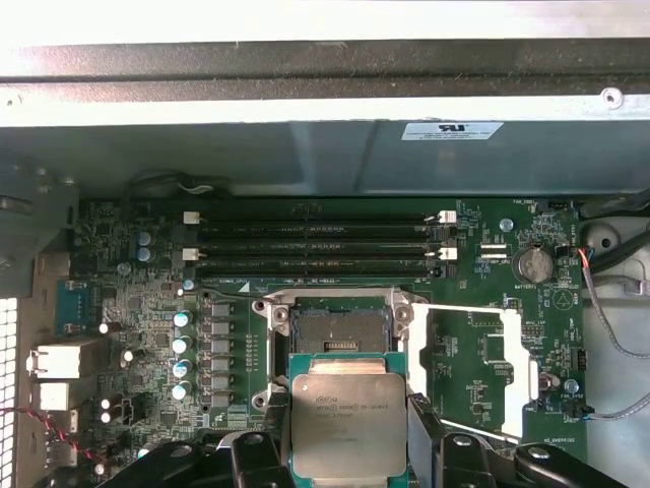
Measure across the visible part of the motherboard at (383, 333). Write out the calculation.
Physical size: about 28.7 cm
Endpoints: (75, 343), (581, 328)
Size in the image = sqrt((581 - 75)^2 + (343 - 328)^2) = 506 px
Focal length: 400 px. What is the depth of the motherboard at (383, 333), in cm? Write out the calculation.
Depth = focal length * physical size / size in the image = 400 * 28.7 / 506 = 22.7 cm
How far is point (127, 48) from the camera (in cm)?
9.1
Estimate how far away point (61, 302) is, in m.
0.227
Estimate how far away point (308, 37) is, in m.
0.093
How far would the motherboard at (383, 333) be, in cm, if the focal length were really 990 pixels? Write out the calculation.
Depth = focal length * physical size / size in the image = 990 * 28.7 / 506 = 56.2 cm
